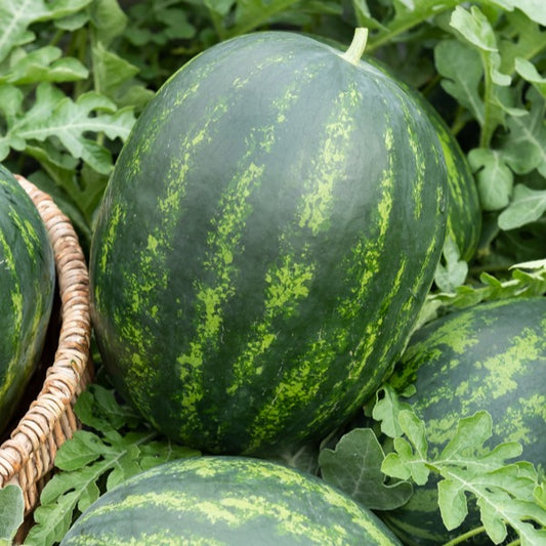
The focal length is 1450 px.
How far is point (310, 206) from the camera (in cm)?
92.4
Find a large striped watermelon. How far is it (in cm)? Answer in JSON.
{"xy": [265, 244], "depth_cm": 92.9}
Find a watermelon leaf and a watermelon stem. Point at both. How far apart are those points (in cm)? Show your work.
Watermelon leaf: pixel (363, 471), depth ≈ 102.1 cm
Watermelon stem: pixel (357, 46), depth ≈ 98.8 cm
Difference across the image ≈ 29.5 cm
Depth difference = 102.1 - 98.8 = 3.3 cm
Total distance = √(difference across the image² + depth difference²) = √(29.5² + 3.3²) = 29.7 cm
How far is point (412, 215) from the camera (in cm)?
95.6
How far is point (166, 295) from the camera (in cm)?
96.0
